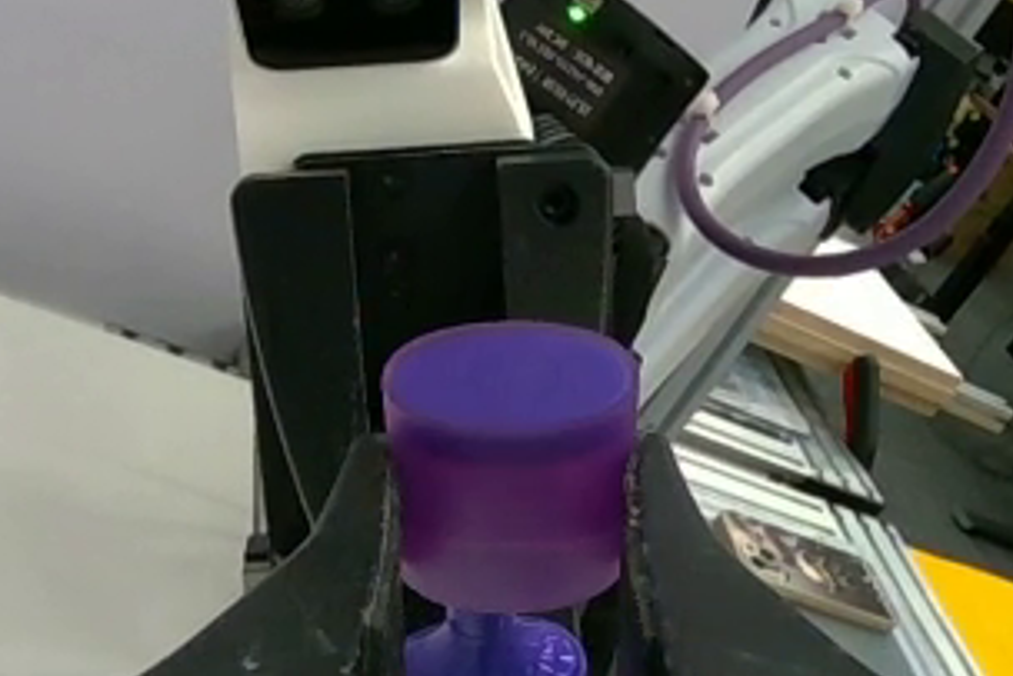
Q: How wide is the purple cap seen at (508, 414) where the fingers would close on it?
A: around 0.023 meters
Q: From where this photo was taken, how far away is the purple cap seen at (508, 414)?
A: around 0.127 meters
